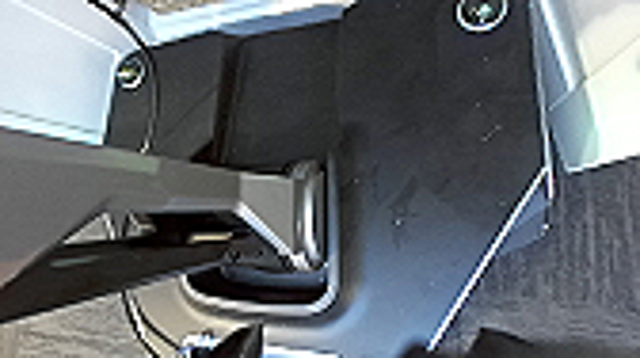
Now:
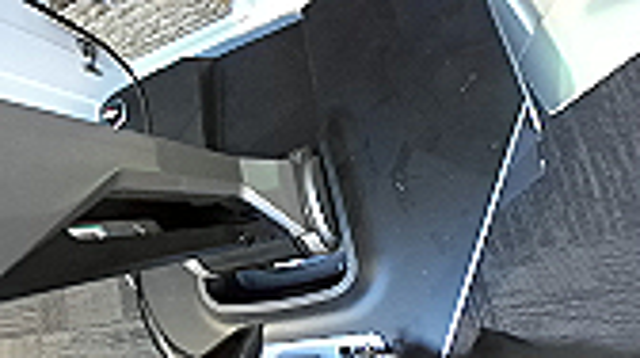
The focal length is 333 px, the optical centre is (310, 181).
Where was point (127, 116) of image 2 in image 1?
[143, 78]
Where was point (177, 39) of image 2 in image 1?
[210, 4]
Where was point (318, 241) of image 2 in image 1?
[303, 260]
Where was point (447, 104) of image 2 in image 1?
[466, 149]
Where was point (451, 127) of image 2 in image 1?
[464, 173]
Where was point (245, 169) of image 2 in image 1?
[244, 184]
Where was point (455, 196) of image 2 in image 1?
[450, 243]
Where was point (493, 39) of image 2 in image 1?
[530, 92]
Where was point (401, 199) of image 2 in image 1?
[396, 234]
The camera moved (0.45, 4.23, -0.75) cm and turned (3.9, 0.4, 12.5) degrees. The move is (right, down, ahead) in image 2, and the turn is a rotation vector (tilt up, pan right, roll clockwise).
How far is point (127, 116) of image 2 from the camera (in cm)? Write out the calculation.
Same point in image 1: (143, 78)
Lens distortion: small
Corrected for the turn = (143, 78) rotated by (-3.9, -0.4, -12.5) degrees = (127, 140)
Disparity in y = 140 - 116 = 24 px
Pixels from centre = 140 - 181 = -41 px
Depth = (focal length · move down - pixels from centre · move ahead) / disparity = (333 · 4.23 - (-41) · (-0.75)) / 24 = (1408.59 - 30.75) / 24 = 1377.84 / 24 = 57.4 cm
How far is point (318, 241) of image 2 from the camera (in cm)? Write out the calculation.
Same point in image 1: (303, 260)
Lens distortion: small
Corrected for the turn = (303, 260) rotated by (-3.9, -0.4, -12.5) degrees = (321, 284)
Disparity in y = 284 - 241 = 43 px
Pixels from centre = 284 - 181 = 103 px
Depth = (focal length · move down - pixels from centre · move ahead) / disparity = (333 · 4.23 - 103 · (-0.75)) / 43 = (1408.59 - (-77.25)) / 43 = 1485.84 / 43 = 34.6 cm
